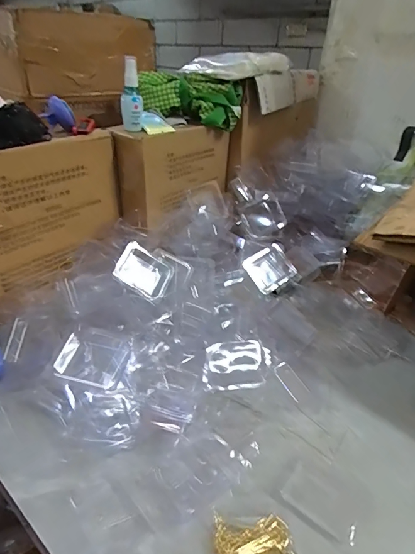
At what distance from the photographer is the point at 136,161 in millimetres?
661

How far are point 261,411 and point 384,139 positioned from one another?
84.1 cm

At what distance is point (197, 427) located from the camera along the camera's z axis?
1.461 ft

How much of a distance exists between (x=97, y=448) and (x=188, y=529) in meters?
0.135

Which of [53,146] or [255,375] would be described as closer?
[255,375]

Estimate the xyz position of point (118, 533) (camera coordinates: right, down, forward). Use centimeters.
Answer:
(-8.6, 24.7, 35.2)

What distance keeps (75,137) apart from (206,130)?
28.2 centimetres

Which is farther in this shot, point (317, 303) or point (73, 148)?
point (317, 303)

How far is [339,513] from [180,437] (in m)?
0.183

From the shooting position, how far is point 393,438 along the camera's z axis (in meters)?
0.457

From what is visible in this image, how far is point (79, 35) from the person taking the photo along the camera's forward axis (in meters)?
0.702

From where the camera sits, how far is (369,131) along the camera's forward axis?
0.979 m

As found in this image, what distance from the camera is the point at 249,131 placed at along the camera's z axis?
821 millimetres

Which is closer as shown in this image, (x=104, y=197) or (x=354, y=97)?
(x=104, y=197)

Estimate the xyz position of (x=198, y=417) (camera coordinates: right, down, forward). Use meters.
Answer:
(-0.011, 0.175, 0.454)

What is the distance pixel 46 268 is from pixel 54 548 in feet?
1.427

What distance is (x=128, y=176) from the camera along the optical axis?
687mm

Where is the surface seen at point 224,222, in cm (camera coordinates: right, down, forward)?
(3.6, -11.6, 76.9)

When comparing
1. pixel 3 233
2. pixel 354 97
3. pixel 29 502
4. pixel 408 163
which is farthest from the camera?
pixel 354 97

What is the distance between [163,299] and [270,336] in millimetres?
189

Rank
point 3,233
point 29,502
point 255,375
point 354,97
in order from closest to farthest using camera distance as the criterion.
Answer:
point 29,502 → point 255,375 → point 3,233 → point 354,97

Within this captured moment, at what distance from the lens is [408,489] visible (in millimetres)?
398

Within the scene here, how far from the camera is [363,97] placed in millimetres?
955
